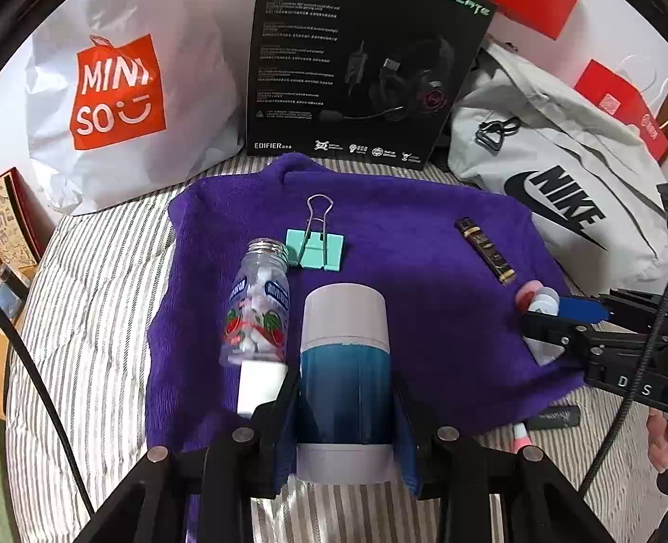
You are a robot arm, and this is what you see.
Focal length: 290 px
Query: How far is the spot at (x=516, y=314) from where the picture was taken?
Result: 22.4 centimetres.
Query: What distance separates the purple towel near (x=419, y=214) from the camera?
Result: 26.5 centimetres.
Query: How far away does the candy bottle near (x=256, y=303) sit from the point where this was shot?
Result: 15.3 centimetres.
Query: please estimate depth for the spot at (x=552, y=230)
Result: 26.3 centimetres.
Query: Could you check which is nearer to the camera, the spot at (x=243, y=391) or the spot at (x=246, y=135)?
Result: The spot at (x=243, y=391).
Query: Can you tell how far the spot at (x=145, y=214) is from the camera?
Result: 23.2 centimetres.
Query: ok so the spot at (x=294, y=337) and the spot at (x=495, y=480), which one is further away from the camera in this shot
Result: The spot at (x=294, y=337).
